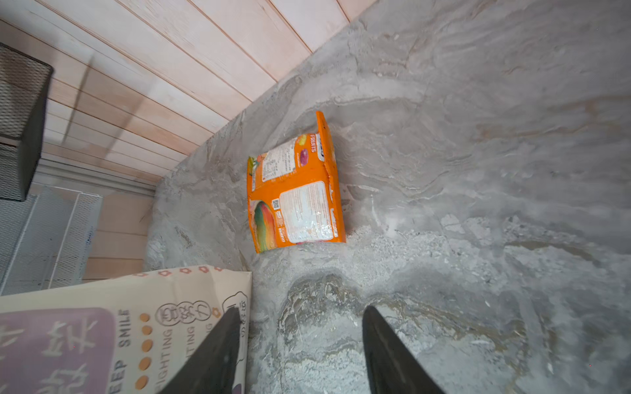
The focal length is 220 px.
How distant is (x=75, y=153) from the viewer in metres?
0.594

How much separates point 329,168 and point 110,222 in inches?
29.07

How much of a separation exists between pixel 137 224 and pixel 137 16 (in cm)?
58.6

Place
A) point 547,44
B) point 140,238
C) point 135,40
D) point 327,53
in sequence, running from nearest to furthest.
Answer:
point 547,44 → point 327,53 → point 135,40 → point 140,238

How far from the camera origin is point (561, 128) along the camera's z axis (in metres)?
0.141

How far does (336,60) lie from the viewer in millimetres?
291

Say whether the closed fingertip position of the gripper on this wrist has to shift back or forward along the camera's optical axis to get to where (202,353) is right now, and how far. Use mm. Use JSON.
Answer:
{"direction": "back", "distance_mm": 26}

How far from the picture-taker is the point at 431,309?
16.7 centimetres

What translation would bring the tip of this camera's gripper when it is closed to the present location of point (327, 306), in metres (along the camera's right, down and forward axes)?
(0.025, 0.058, 0.133)

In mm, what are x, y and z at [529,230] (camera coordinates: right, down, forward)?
(145, 22, 140)

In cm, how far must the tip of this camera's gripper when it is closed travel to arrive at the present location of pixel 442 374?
13.2

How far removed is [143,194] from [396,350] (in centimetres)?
86.1

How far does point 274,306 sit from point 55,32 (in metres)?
0.481

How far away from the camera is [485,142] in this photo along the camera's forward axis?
0.546 ft

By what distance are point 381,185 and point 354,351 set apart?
0.477 ft

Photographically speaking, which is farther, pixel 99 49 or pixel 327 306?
pixel 99 49

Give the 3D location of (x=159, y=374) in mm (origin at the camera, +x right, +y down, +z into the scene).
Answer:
(-124, 146, 191)

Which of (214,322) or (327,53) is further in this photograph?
(327,53)

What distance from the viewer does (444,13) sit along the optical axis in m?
0.208

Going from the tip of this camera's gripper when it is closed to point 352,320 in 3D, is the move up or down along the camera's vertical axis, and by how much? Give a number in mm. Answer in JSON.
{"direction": "down", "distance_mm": 61}

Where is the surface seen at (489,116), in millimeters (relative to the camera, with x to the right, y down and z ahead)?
(143, -56, 168)

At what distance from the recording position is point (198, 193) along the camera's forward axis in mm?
507

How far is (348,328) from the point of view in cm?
20.8

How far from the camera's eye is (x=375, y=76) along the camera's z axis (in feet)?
0.806

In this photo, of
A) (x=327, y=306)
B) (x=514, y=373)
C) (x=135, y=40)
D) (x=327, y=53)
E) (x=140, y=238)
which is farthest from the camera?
(x=140, y=238)

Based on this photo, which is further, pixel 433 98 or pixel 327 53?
pixel 327 53

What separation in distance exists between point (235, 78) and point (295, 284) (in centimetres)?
34.1
